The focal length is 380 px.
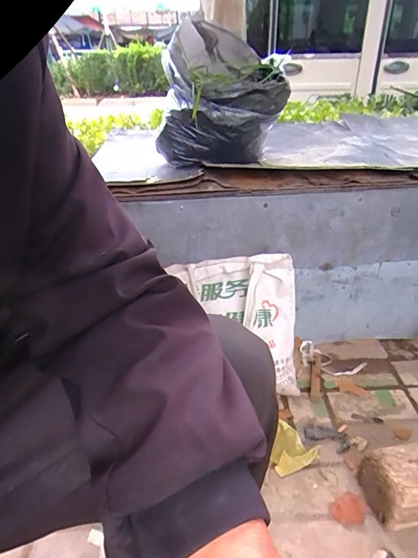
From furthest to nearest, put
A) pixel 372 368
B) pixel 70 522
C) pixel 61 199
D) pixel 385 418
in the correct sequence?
pixel 372 368, pixel 385 418, pixel 70 522, pixel 61 199

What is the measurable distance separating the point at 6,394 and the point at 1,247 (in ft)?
0.518

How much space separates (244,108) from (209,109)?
8.1 centimetres

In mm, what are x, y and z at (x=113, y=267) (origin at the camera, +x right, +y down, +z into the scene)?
(-73, -9, 291)

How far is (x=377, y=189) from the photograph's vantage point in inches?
35.57

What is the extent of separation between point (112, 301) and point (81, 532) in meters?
0.603

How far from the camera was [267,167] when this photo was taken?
102.1 centimetres

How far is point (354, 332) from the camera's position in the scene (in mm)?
1125

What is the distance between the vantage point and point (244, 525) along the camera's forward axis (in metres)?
0.202

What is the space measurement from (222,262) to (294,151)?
0.487 m

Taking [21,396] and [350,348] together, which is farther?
[350,348]

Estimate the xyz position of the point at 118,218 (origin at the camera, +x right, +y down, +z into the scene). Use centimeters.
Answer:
(-7.8, -5.2, 32.5)

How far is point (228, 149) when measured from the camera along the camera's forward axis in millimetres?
969

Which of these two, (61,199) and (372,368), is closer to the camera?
(61,199)

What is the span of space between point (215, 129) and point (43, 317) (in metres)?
0.715

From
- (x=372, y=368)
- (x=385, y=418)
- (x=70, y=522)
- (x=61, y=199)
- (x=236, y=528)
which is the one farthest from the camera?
(x=372, y=368)

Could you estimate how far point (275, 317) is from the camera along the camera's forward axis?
3.083 feet

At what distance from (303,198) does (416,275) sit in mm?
424

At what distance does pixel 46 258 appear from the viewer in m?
0.260

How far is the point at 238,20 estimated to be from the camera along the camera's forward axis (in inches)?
55.32

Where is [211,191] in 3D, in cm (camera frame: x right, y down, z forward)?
(0.5, -20.1, 87.3)

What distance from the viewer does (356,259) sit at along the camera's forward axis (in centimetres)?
98.8
